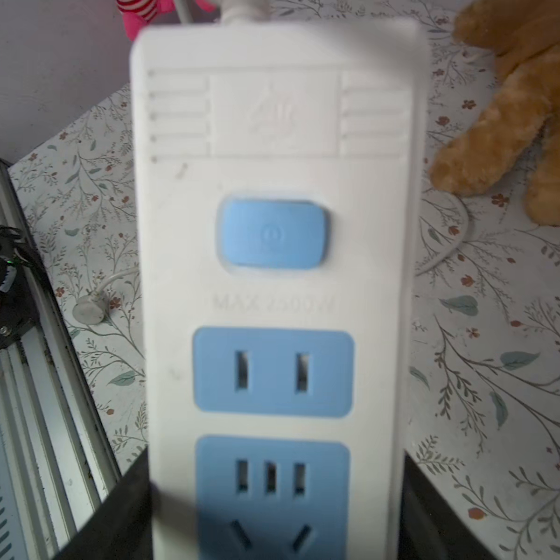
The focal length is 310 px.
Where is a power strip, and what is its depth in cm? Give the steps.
Location: (281, 113)
Edges: (144, 294), (410, 289)
Size in the image = √((410 - 144)² + (294 - 289)²) = 266 px
Physical size ≈ 5.4 cm
Depth = focal length × physical size / size in the image = 310 × 5.4 / 266 = 6.3 cm
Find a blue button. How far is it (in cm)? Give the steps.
Location: (272, 232)
Edges: (219, 231), (326, 236)
Size in the image = √((326 - 219)² + (236 - 231)²) = 107 px
Physical size ≈ 2.1 cm
Depth = focal length × physical size / size in the image = 310 × 2.1 / 107 = 6.1 cm
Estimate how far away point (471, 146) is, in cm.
32.5
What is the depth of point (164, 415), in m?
0.068
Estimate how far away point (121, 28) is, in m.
0.601
